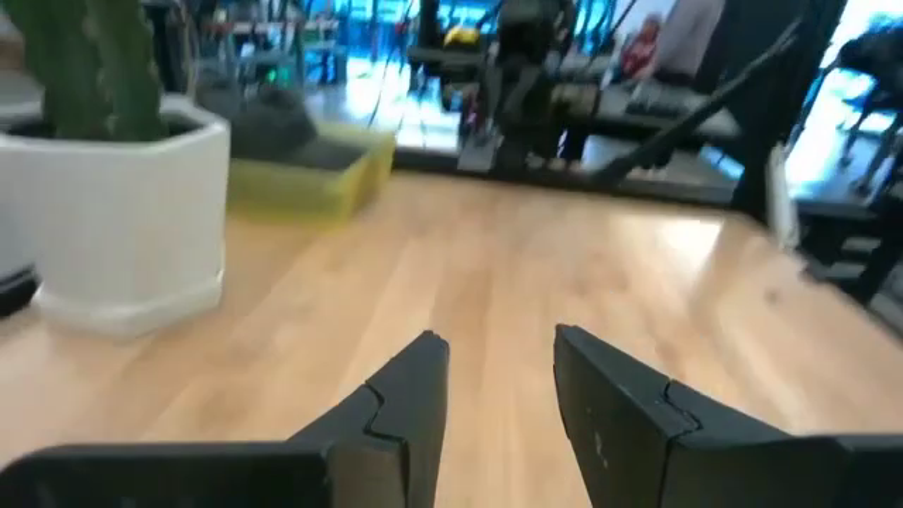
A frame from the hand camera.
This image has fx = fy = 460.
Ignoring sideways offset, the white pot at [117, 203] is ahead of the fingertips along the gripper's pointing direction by 0.175 meters.
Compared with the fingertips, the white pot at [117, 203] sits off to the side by 0.218 meters to the left.
